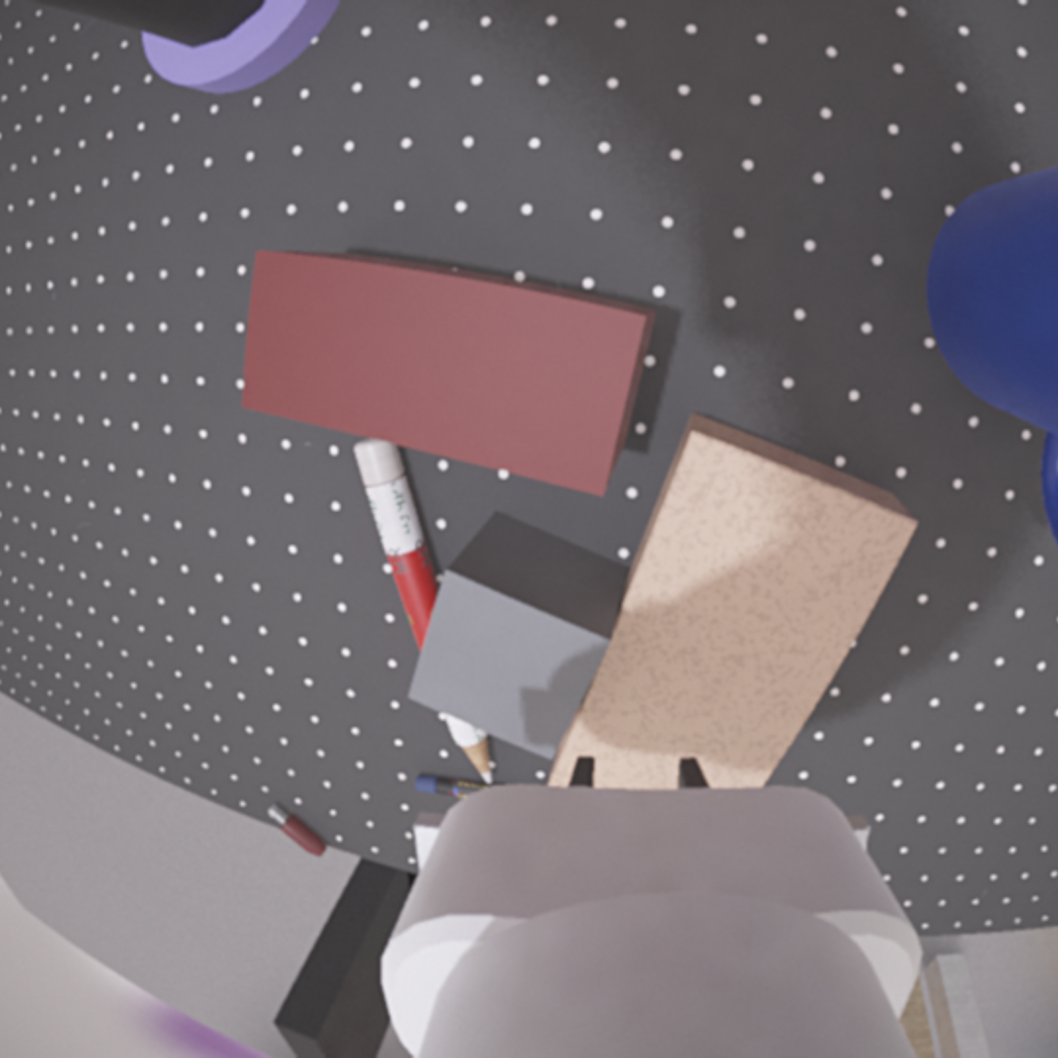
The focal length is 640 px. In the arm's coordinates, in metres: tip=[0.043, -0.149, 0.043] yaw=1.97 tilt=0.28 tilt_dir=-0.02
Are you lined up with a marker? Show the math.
Marker: pixel (410, 563)
Where the gripper would land: (646, 699)
Error right in the picture ~ -0.084 m
Error up in the picture ~ 0.034 m
Picture right, in the arm's axes = (cos(yaw), sin(yaw)) = (cos(1.97), sin(1.97)) = (-0.389, 0.921)
Picture up, in the arm's axes = (-sin(yaw), cos(yaw)) = (-0.921, -0.389)
Move = error right * picture right + error up * picture up = -0.084 * (-0.389, 0.921) + 0.034 * (-0.921, -0.389) = (0.001, -0.091) m
Goal = tip + move = (0.043, -0.149) + (0.001, -0.091) = (0.044, -0.240) m
Distance to move = sqrt(0.001**2 + (-0.091)**2) = 0.091 m
Lined up (within 0.02 m)? 0.091 >= 0.02, so no
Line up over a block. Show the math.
Block: pixel (518, 633)
Where the gripper would land: (646, 699)
Error right in the picture ~ -0.036 m
Error up in the picture ~ 0.034 m
Picture right, in the arm's axes = (cos(yaw), sin(yaw)) = (cos(1.97), sin(1.97)) = (-0.389, 0.921)
Picture up, in the arm's axes = (-sin(yaw), cos(yaw)) = (-0.921, -0.389)
Move = error right * picture right + error up * picture up = -0.036 * (-0.389, 0.921) + 0.034 * (-0.921, -0.389) = (-0.017, -0.046) m
Goal = tip + move = (0.043, -0.149) + (-0.017, -0.046) = (0.026, -0.195) m
Distance to move = sqrt((-0.017)**2 + (-0.046)**2) = 0.049 m
Lined up to begin with (within 0.02 m)? 0.049 >= 0.02, so no
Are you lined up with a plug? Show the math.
Plug: pixel (298, 833)
Where the gripper would land: (646, 699)
Error right in the picture ~ -0.179 m
Error up in the picture ~ -0.137 m
Picture right, in the arm's axes = (cos(yaw), sin(yaw)) = (cos(1.97), sin(1.97)) = (-0.389, 0.921)
Picture up, in the arm's axes = (-sin(yaw), cos(yaw)) = (-0.921, -0.389)
Move = error right * picture right + error up * picture up = -0.179 * (-0.389, 0.921) + (-0.137) * (-0.921, -0.389) = (0.196, -0.112) m
Goal = tip + move = (0.043, -0.149) + (0.196, -0.112) = (0.239, -0.261) m
Distance to move = sqrt(0.196**2 + (-0.112)**2) = 0.226 m
Lined up (within 0.02 m)? 0.226 >= 0.02, so no
